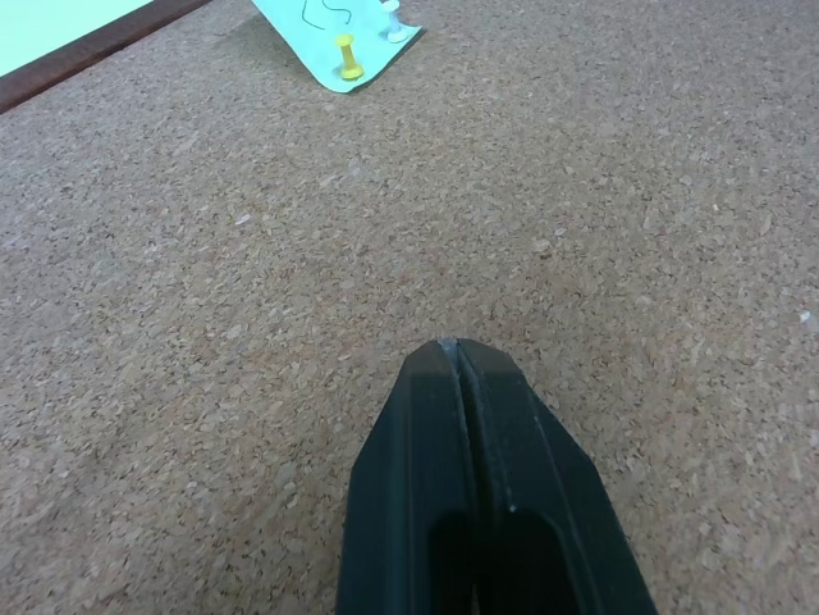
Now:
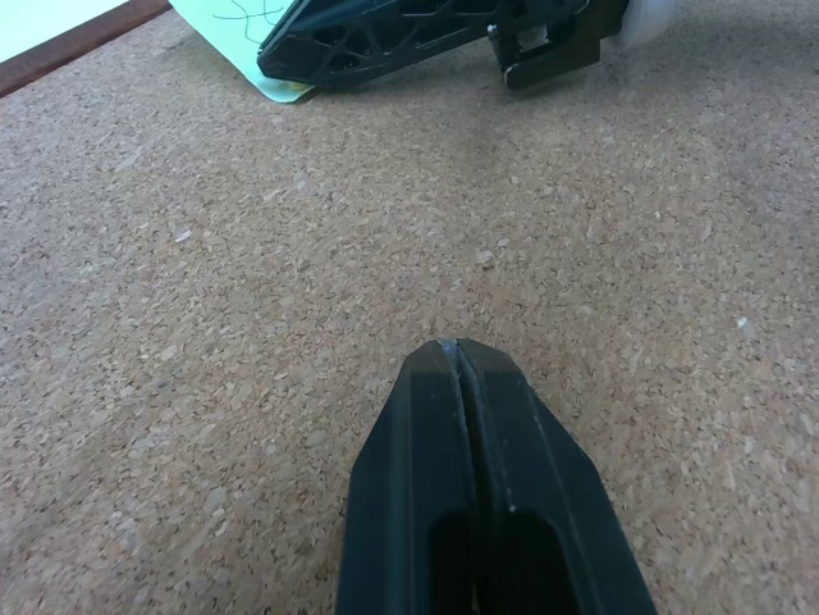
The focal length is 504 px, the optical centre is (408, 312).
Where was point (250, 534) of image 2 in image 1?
[321, 508]
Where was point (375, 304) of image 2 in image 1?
[434, 289]
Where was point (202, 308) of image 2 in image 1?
[265, 289]
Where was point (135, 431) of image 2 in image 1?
[205, 405]
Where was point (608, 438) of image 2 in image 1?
[671, 427]
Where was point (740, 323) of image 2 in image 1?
[803, 317]
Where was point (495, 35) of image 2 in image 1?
moved
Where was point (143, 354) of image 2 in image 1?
[210, 332]
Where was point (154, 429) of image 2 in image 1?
[223, 405]
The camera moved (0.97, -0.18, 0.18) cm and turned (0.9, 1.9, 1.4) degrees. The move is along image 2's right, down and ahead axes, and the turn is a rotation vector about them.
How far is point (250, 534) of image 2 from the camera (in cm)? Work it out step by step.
Same point in image 1: (321, 508)
Lens distortion: small
Without the rotation = (321, 508) rotated by (-0.9, -1.9, -1.4) degrees = (308, 521)
Shift in x = 308 − 250 = 58 px
Pixels from centre = 308 − 408 = -100 px
Depth = (focal length × move right − pixels from centre × move ahead) / shift = (504 × 0.97 − (-100) × 0.18) / 58 = (488.88 − (-18)) / 58 = 506.88 / 58 = 8.7 cm
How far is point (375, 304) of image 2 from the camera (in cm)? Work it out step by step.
Same point in image 1: (434, 289)
Lens distortion: small
Without the rotation = (434, 289) rotated by (-0.9, -1.9, -1.4) degrees = (417, 297)
Shift in x = 417 − 375 = 42 px
Pixels from centre = 417 − 408 = 9 px
Depth = (focal length × move right − pixels from centre × move ahead) / shift = (504 × 0.97 − 9 × 0.18) / 42 = (488.88 − 1.62) / 42 = 487.26 / 42 = 11.6 cm
